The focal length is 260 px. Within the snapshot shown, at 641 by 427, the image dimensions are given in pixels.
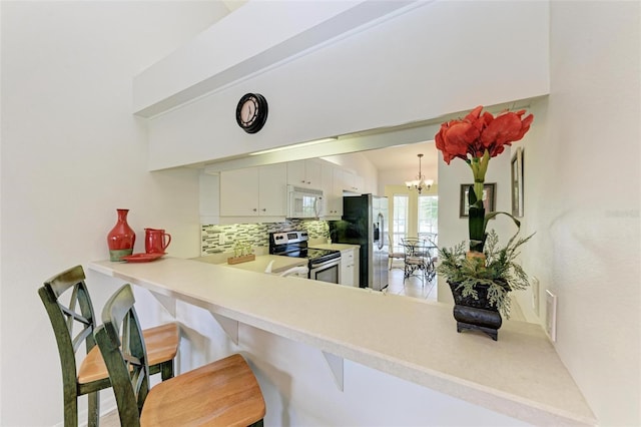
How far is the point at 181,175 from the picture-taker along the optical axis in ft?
8.27

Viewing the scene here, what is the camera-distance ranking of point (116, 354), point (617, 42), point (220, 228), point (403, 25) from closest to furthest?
point (617, 42)
point (116, 354)
point (403, 25)
point (220, 228)

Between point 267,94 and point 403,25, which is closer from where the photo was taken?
point 403,25

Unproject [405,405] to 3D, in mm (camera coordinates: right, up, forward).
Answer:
(298, -676, 923)

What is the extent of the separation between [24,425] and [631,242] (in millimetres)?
3052

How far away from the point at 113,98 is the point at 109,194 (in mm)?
769

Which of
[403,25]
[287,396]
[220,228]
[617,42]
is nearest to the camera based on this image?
[617,42]

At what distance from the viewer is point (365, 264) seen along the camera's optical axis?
461 centimetres

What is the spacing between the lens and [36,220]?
1.74 metres

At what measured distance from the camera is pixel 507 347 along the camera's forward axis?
27.6 inches

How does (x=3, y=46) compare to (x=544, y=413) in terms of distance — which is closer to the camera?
(x=544, y=413)

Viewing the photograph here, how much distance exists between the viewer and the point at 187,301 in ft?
3.88

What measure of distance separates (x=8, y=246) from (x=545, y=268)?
2.75 m

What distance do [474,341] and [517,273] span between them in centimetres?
22

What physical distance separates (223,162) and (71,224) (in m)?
1.15

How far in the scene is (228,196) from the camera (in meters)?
2.61

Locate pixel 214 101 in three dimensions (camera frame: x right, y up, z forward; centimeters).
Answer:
(-70, 74, 175)

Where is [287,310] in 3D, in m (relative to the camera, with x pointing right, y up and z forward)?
(-0.12, -0.36, 0.97)

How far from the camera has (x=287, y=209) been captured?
3199 millimetres

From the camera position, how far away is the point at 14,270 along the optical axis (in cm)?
167

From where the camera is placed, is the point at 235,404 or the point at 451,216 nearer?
the point at 235,404

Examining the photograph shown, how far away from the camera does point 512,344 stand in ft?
2.35

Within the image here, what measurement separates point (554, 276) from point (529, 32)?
0.73 meters
